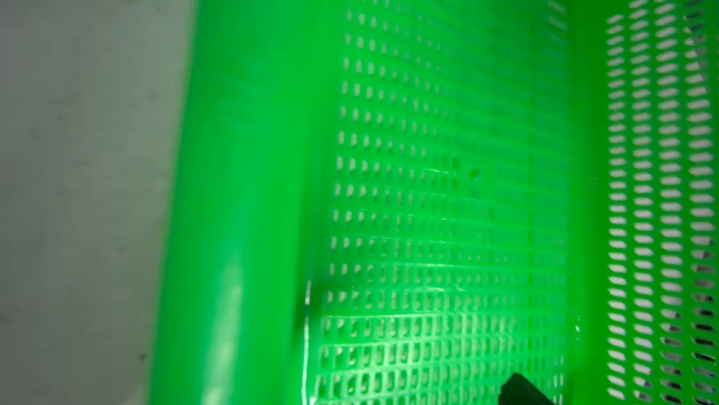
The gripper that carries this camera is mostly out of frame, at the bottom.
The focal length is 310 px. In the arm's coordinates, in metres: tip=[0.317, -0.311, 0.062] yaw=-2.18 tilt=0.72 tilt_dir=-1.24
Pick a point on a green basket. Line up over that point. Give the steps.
Green basket: at (482, 188)
Going straight down, the gripper lands at: (312, 353)
Error right in the picture ≈ 0.092 m
Error up in the picture ≈ 0.070 m
Picture right, in the arm's axes = (cos(yaw), sin(yaw)) = (cos(-2.18), sin(-2.18)) = (-0.572, -0.820)
Picture up, in the arm's axes = (-sin(yaw), cos(yaw)) = (0.820, -0.572)
Move = error right · picture right + error up · picture up = 0.092 · (-0.572, -0.820) + 0.070 · (0.820, -0.572) = (0.005, -0.115) m
New position = tip + move = (0.317, -0.311) + (0.005, -0.115) = (0.322, -0.426) m
Length of the move = √(0.005² + (-0.115)²) = 0.115 m
Lined up already (within 0.02 m)? 0.115 ≥ 0.02, so no
